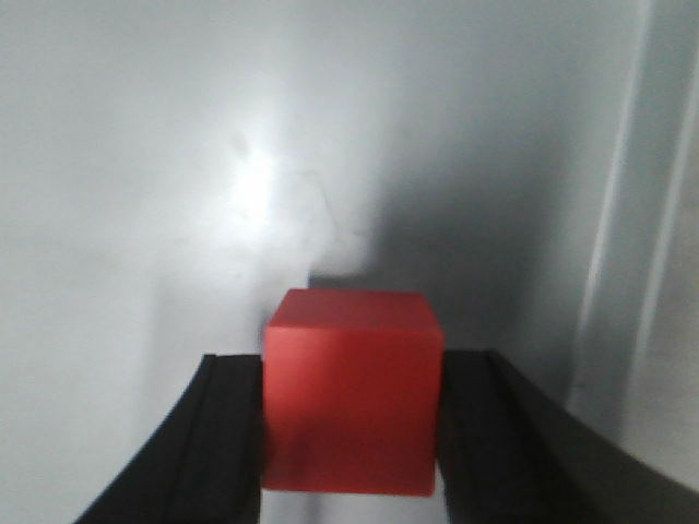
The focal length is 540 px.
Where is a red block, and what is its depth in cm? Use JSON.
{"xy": [353, 357], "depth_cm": 10.1}
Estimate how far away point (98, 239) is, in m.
0.154
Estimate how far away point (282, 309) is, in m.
0.114
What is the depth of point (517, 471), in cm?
8.3
